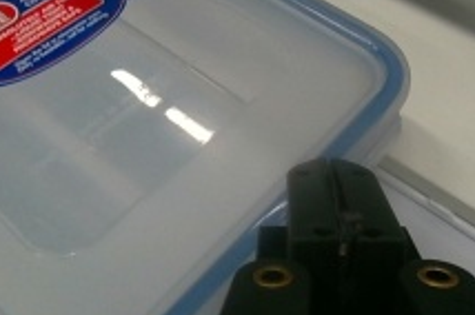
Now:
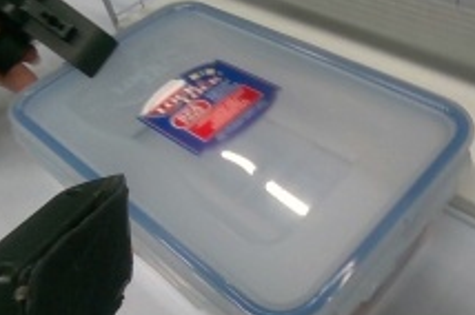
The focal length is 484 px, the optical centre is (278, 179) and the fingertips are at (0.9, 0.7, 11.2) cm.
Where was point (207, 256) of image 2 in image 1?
out of view
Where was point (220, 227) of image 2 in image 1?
out of view
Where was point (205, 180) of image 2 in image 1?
out of view
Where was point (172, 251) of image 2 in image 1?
out of view
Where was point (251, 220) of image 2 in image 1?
[47, 209]
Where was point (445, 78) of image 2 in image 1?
out of view
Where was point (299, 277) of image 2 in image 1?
[111, 311]
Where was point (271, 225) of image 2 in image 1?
[80, 217]
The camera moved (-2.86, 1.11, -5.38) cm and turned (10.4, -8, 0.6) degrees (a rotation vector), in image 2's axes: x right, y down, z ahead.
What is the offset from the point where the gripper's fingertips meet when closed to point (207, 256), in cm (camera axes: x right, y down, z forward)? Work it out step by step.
In image 1: out of view, so can't triangulate
Estimated depth ≈ 16.1 cm
Right of the camera = (x - centre x) · depth / focal length = (207 - 278) · 16.1 / 484 = -2.4 cm
Down from the camera = (y - centre y) · depth / focal length = (256 - 179) · 16.1 / 484 = 2.6 cm
Offset = (right, down, depth) - fingertips = (-2.4, 2.6, 16.1) - (0.9, 0.7, 11.2) = (-3.3, 1.9, 4.9) cm
Between the fingers? no
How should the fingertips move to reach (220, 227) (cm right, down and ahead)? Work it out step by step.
In image 1: out of view, so can't triangulate
Estimated depth ≈ 16.9 cm
Right of the camera = (x - centre x) · depth / focal length = (220 - 278) · 16.9 / 484 = -2.0 cm
Down from the camera = (y - centre y) · depth / focal length = (227 - 179) · 16.9 / 484 = 1.7 cm
Offset = (right, down, depth) - fingertips = (-2.0, 1.7, 16.9) - (0.9, 0.7, 11.2) = (-2.9, 1.0, 5.7) cm
Between the fingers? no
